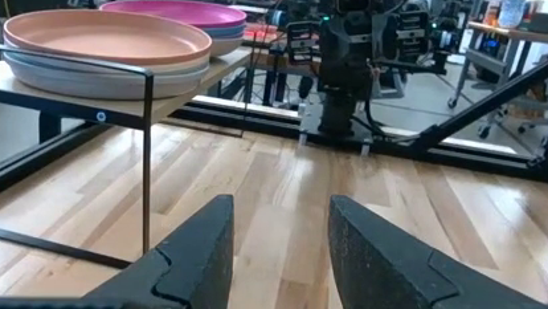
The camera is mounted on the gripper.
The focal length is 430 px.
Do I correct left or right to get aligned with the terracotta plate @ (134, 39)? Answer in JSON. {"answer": "left"}
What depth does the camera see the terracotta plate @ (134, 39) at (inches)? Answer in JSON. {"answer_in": 18.0}
